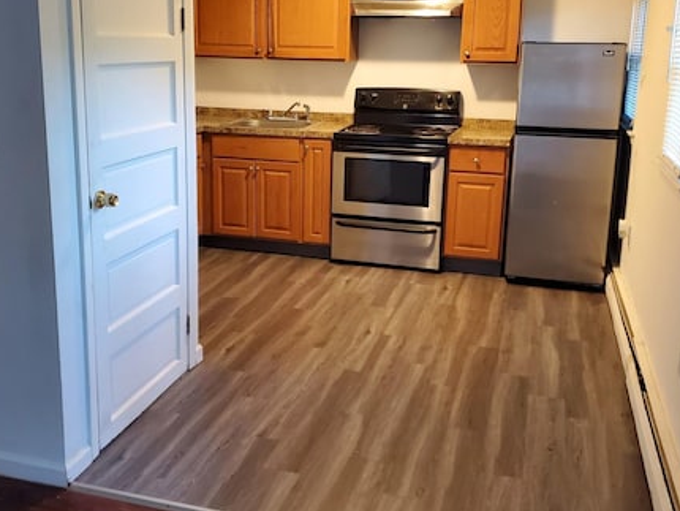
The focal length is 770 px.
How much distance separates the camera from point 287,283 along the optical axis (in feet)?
15.4

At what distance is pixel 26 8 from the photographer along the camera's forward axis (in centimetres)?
215

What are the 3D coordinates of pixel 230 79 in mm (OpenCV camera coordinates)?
(-826, -1319, 5658)

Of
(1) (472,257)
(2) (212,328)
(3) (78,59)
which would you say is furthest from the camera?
(1) (472,257)

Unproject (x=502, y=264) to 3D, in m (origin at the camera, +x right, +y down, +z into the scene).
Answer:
(1.03, 0.06, 4.91)

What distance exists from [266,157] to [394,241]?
1.03m

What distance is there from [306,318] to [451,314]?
2.64ft

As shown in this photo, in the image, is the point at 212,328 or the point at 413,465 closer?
the point at 413,465

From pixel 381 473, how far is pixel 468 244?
2478mm

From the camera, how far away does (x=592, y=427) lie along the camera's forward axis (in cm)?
304

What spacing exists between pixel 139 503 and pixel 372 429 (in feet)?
3.05

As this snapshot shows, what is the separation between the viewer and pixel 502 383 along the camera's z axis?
11.2 feet

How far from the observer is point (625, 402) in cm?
326

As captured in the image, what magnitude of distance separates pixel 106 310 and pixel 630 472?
6.26 ft

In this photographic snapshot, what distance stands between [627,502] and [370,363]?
4.32 feet

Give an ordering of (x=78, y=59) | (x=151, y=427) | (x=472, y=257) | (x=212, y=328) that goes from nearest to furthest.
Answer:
(x=78, y=59)
(x=151, y=427)
(x=212, y=328)
(x=472, y=257)

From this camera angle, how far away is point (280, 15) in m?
5.11

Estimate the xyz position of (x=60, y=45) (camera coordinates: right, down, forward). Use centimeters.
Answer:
(-85, -64, 227)

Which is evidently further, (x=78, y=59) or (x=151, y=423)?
(x=151, y=423)

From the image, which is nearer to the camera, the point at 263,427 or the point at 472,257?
the point at 263,427

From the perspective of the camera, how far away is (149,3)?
278 centimetres

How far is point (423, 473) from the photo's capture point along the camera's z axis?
2700 millimetres

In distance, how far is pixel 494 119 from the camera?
17.2ft
